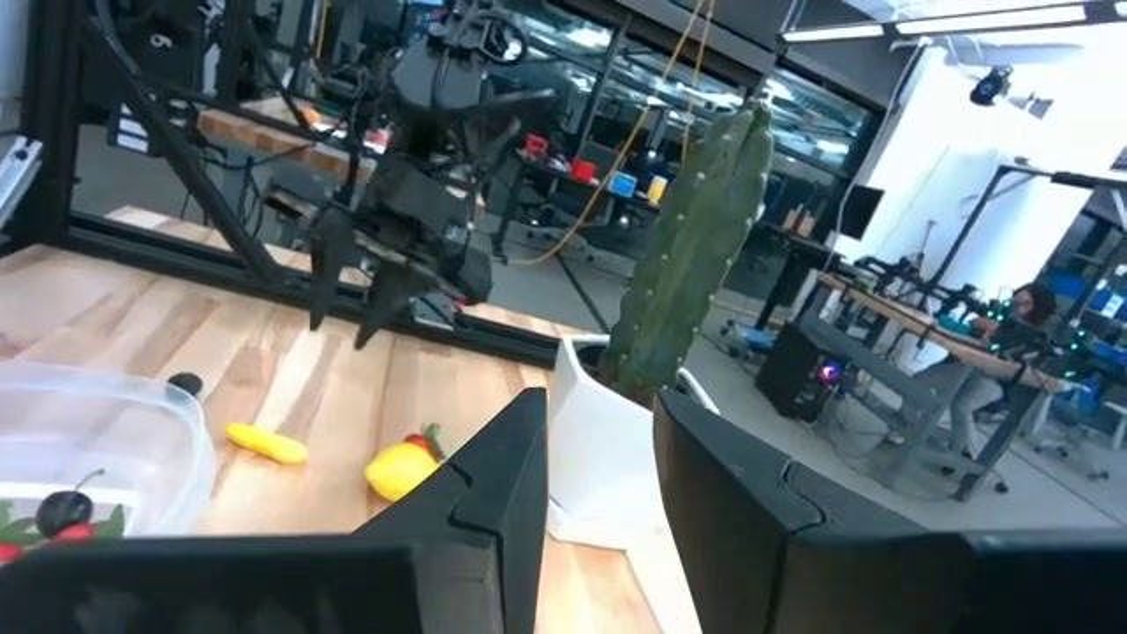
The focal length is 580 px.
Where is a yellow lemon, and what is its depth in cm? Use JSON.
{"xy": [405, 464], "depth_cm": 43.2}
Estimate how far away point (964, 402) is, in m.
3.294
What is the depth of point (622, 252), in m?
4.832
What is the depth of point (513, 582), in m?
0.061
